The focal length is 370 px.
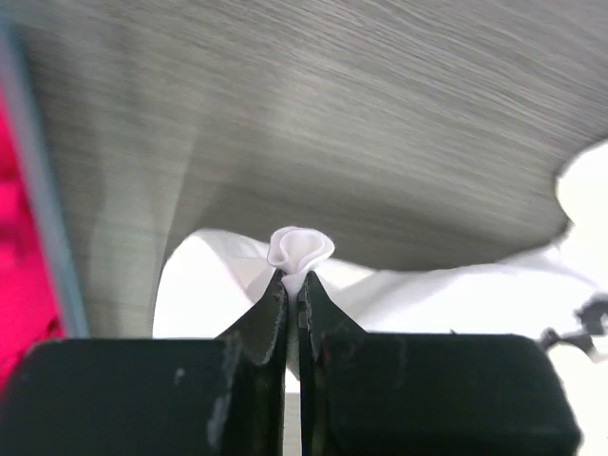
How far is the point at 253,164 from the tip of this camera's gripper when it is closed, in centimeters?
13.7

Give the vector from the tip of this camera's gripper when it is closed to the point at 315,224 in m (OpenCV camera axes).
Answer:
(0.012, -0.022, 0.145)

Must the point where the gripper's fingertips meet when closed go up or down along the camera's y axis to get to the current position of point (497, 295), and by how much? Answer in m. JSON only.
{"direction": "down", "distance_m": 0.042}

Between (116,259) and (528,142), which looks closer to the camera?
(116,259)

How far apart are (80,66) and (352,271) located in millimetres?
241

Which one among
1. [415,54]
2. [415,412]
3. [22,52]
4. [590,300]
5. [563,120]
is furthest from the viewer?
[590,300]

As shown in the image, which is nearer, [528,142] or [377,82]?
[377,82]

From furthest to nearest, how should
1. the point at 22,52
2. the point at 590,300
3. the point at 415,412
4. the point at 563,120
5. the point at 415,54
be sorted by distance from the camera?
the point at 590,300 > the point at 563,120 > the point at 415,54 > the point at 22,52 > the point at 415,412

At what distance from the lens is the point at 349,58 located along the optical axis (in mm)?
251

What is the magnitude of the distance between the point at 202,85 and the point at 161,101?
28mm

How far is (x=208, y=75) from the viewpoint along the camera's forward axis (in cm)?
23.8

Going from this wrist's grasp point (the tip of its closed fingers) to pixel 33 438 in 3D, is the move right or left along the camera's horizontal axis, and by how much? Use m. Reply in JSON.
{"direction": "left", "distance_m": 0.018}

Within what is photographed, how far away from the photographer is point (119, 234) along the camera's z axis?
0.266 metres

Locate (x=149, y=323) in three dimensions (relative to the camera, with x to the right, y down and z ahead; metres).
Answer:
(-0.125, 0.075, 0.299)

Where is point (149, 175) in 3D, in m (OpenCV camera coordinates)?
(-0.106, -0.038, 0.255)

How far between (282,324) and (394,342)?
0.193ft

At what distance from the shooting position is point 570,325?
0.386 meters

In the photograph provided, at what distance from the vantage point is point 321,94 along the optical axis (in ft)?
0.841

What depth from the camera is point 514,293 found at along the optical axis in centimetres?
34.4

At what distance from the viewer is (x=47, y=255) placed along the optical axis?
0.185 m

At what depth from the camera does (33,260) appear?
21.9 centimetres

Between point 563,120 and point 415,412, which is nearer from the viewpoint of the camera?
point 415,412

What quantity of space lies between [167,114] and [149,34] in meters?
0.047

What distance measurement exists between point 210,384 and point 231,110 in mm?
240

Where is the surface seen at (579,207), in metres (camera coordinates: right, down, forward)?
(0.251, -0.021, 0.337)

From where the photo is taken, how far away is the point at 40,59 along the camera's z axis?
0.216 meters

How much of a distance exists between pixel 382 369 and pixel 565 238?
397 millimetres
